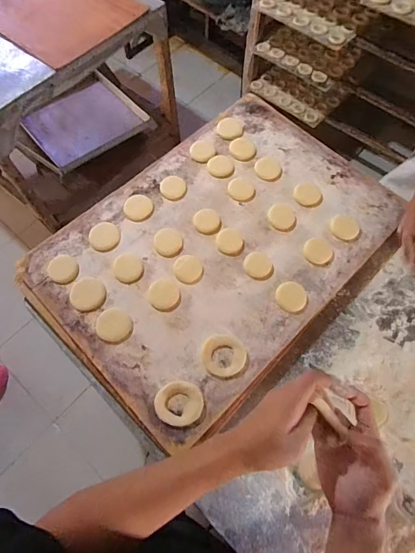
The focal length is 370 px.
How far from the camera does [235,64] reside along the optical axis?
7.448 feet

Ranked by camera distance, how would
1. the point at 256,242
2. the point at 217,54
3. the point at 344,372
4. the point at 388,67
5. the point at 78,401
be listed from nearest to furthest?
the point at 344,372 → the point at 256,242 → the point at 78,401 → the point at 388,67 → the point at 217,54

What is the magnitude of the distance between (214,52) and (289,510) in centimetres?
244.6

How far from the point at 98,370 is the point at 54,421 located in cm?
112.6

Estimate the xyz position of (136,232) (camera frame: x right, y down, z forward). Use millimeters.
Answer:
(-129, -80, 665)

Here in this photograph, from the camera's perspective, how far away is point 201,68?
2.281m

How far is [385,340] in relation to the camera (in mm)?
623

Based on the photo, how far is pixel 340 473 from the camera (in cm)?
43.6

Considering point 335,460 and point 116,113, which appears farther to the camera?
point 116,113

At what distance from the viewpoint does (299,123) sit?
176.8 centimetres

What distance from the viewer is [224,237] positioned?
66.2 cm

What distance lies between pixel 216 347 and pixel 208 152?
39.8 cm

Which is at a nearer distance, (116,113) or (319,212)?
(319,212)

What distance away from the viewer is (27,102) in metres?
1.176

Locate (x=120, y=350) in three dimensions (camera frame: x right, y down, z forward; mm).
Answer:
(-138, 116, 581)

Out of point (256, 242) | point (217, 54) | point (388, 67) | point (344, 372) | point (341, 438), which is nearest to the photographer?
point (341, 438)

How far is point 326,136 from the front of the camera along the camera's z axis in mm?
1776

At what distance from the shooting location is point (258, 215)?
0.683 meters

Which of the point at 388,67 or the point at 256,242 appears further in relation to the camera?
the point at 388,67

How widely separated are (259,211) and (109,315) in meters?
0.332

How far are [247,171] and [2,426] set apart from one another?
4.604 ft

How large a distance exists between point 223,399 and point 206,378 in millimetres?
39

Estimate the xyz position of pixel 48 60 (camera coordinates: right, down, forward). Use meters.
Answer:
(-0.520, -0.709, 1.177)
